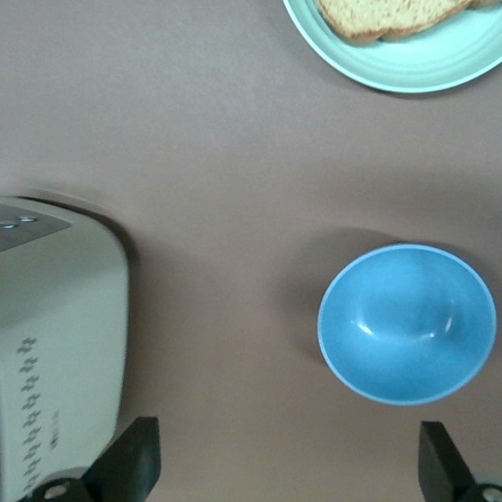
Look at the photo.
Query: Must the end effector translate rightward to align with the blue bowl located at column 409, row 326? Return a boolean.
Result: true
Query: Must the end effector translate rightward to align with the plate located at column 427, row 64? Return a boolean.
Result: true
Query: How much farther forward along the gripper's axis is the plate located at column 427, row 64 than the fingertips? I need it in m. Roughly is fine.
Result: 0.17 meters
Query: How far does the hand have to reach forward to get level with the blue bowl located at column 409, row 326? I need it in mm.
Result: 227 millimeters
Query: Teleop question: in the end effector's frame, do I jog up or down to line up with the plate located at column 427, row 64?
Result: up
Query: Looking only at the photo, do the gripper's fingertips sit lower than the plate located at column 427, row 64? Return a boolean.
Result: true
